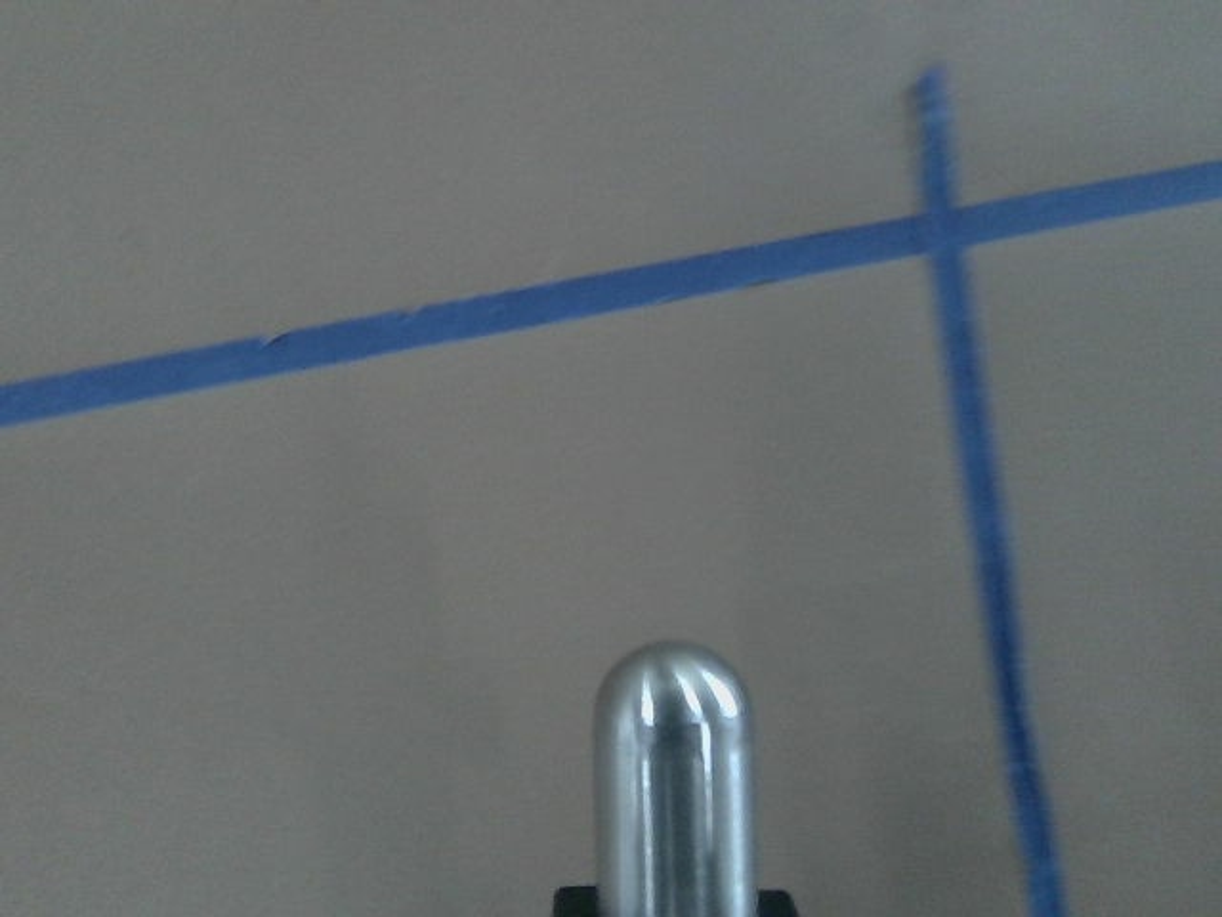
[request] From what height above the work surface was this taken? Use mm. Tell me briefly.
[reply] It's 219 millimetres up.
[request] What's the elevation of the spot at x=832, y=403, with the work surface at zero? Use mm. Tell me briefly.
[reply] It's 0 millimetres up.
